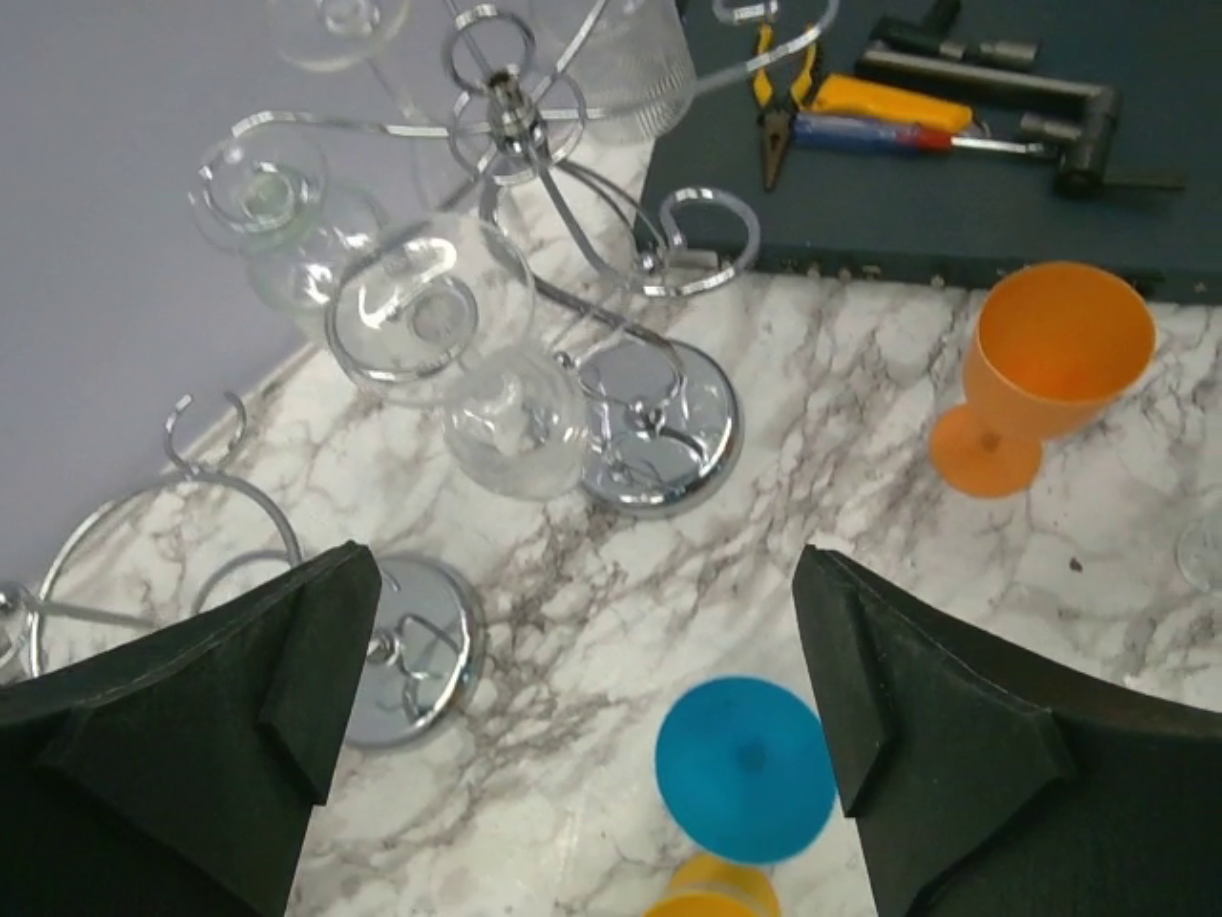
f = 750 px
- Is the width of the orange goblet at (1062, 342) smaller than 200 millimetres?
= yes
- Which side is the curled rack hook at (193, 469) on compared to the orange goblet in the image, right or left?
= left
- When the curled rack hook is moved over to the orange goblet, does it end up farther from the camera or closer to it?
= closer
